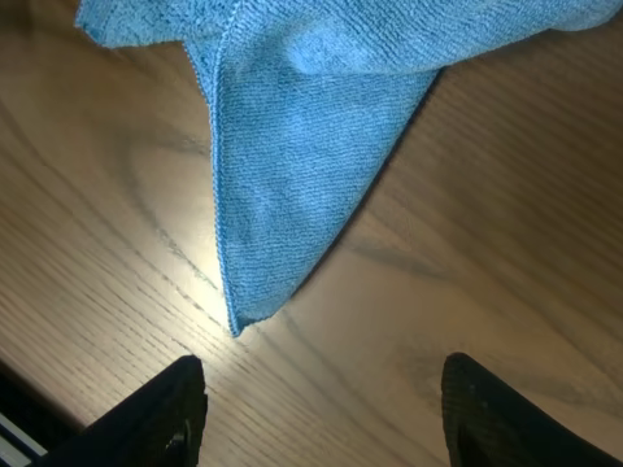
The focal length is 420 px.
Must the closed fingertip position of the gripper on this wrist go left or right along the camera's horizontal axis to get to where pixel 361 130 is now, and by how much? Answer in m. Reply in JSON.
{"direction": "right", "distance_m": 0.020}

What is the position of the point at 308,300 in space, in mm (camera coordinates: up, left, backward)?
(-33, 2, -211)

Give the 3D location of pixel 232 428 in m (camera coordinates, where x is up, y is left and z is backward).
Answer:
(-0.108, 0.043, -0.233)

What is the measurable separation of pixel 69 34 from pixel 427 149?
0.192m

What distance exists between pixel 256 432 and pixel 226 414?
0.019m

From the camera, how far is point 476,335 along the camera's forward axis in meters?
0.195

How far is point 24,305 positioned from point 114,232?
81 millimetres

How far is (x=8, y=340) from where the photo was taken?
0.260m

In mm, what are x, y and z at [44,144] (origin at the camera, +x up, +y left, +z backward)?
(49, 147, -233)

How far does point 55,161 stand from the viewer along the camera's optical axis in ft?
0.763

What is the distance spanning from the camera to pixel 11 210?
245 millimetres

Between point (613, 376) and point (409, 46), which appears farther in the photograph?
point (613, 376)

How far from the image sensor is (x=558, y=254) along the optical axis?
0.182 metres

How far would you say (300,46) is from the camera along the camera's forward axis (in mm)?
163

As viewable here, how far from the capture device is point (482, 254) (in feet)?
0.620

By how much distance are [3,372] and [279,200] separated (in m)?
0.222

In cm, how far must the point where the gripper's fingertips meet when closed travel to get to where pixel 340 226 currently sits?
10.1

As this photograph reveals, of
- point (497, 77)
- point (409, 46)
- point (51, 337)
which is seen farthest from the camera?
point (51, 337)

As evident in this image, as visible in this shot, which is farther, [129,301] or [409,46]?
[129,301]

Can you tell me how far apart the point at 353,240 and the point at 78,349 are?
177 millimetres

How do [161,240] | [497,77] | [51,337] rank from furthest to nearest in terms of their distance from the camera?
[51,337], [161,240], [497,77]

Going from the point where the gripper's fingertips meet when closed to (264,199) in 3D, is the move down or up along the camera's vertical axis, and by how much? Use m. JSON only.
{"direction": "up", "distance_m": 0.050}

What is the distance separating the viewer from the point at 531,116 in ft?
0.578

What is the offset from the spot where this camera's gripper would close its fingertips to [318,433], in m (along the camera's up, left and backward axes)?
(-0.071, -0.002, -0.126)

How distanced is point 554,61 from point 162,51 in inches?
7.06

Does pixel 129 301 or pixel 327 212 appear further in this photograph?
pixel 129 301

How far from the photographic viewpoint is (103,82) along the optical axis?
21.9 centimetres
